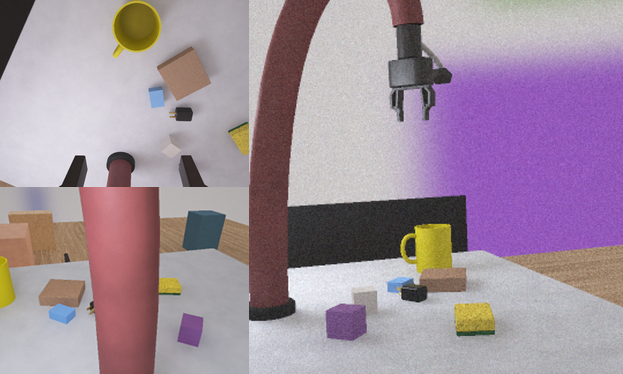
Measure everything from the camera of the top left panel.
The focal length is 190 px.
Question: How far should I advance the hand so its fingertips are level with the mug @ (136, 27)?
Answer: Close to 13.5 in.

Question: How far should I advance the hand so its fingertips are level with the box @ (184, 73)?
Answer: Close to 12.3 in.

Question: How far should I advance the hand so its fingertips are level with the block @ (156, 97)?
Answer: Close to 12.6 in.

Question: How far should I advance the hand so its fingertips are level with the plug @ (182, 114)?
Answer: Close to 12.2 in.

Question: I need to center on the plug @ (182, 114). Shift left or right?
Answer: My answer: right.

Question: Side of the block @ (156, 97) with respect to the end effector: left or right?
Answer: My answer: right.

